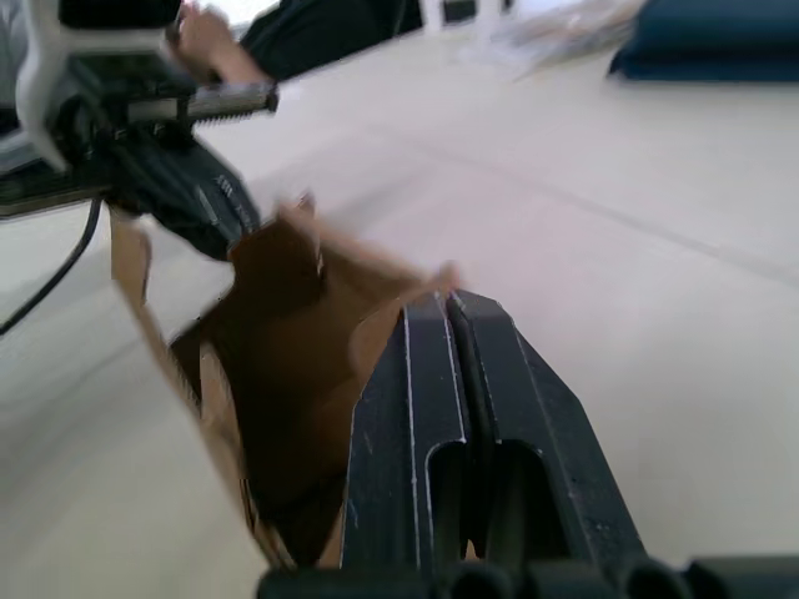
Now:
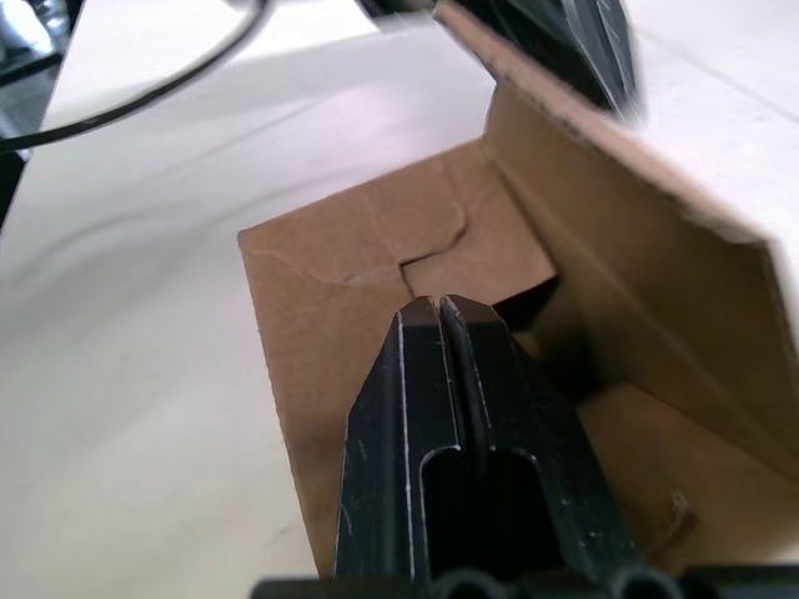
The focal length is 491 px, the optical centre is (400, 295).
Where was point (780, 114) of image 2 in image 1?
[538, 191]
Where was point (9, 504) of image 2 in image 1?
out of view
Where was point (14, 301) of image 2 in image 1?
out of view
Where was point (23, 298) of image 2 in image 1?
out of view
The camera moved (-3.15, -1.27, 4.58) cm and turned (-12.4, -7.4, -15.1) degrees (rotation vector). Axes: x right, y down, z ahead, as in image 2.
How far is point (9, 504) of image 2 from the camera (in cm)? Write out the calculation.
Same point in image 1: out of view, so can't triangulate
Depth by eye ≈ 15.0 cm
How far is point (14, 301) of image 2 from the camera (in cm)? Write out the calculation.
Same point in image 1: out of view, so can't triangulate
Depth by eye ≈ 20.4 cm
